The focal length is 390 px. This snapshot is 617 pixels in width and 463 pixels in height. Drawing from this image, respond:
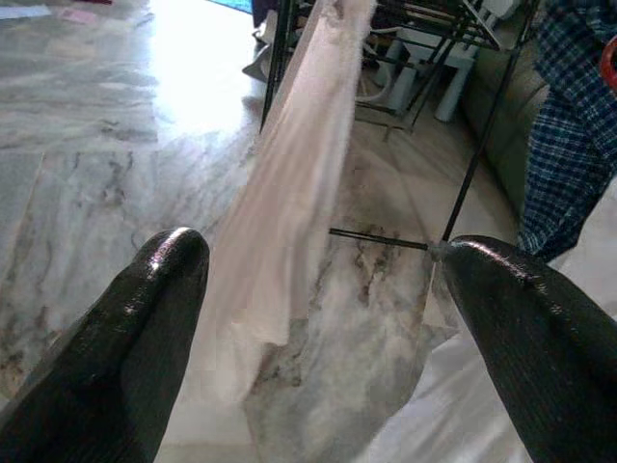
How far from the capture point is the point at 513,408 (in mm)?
75

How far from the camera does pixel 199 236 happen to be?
3.61 inches

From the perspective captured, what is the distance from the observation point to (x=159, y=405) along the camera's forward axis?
0.07 m

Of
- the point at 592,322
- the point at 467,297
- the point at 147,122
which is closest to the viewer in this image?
the point at 592,322

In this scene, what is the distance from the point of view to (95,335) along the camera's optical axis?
0.06m

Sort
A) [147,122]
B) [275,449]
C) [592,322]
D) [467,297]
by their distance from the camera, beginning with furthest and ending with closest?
[147,122] → [275,449] → [467,297] → [592,322]

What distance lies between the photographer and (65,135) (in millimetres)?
1102

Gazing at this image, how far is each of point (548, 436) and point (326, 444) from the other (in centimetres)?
77.5

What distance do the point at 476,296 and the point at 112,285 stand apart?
0.253 feet

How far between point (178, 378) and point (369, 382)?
0.84m

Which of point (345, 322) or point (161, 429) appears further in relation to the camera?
point (345, 322)

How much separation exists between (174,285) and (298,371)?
0.80 metres

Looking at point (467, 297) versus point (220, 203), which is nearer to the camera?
point (467, 297)

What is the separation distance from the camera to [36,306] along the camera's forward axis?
0.77 m

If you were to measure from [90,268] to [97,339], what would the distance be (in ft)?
3.00

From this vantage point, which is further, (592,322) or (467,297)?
(467,297)

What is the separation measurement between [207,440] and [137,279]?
0.74m

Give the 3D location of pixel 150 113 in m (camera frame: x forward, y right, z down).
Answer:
(1.263, -0.530, -0.383)

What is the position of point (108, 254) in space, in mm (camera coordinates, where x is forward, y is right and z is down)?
(886, -469, 56)

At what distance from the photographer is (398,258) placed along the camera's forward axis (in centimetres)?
112.0

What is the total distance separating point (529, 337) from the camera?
0.229ft

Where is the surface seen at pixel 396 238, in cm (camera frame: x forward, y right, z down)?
(116.0, 25.4, 2.6)

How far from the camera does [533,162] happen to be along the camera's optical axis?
61.4 cm
